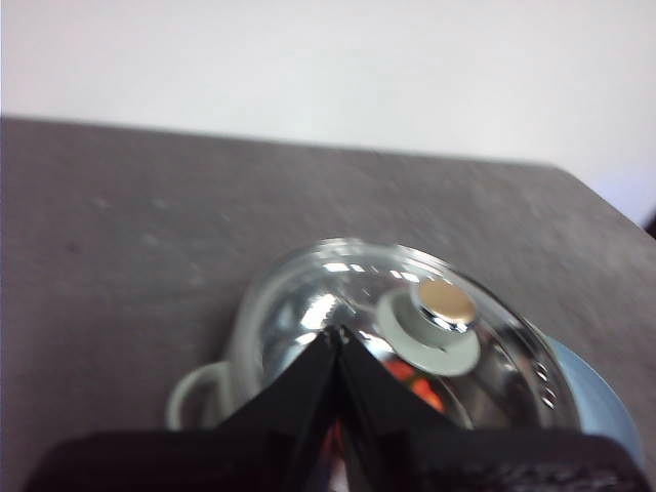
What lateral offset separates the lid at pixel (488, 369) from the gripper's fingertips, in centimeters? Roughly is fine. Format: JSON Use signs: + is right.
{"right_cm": 12}
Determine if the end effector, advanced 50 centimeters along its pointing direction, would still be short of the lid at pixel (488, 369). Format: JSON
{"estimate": false}
